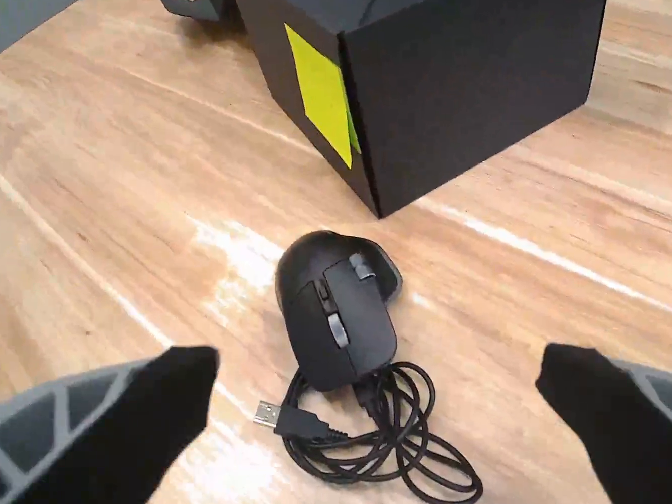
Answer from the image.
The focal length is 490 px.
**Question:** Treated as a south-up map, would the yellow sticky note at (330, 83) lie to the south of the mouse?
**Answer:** Yes

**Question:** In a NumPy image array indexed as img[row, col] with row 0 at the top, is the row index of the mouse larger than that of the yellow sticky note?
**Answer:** Yes

